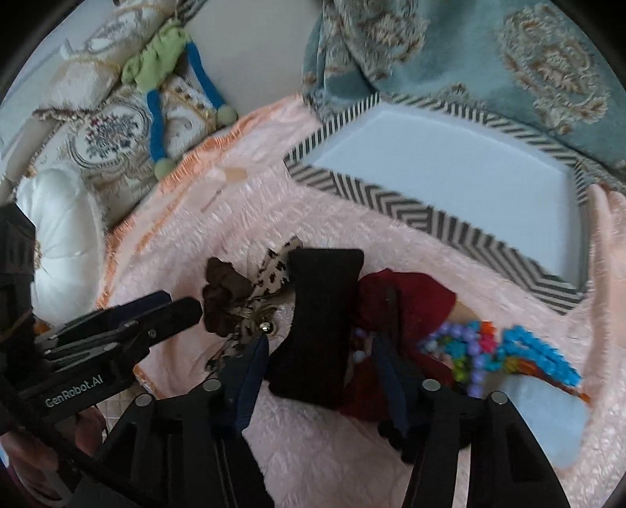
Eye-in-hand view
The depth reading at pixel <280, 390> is 5.5in.
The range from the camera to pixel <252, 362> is 3.6in.
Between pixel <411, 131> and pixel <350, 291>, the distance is 10.6in.
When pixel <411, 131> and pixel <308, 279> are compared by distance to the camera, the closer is pixel <308, 279>.
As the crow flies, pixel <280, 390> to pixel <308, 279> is 3.0in.
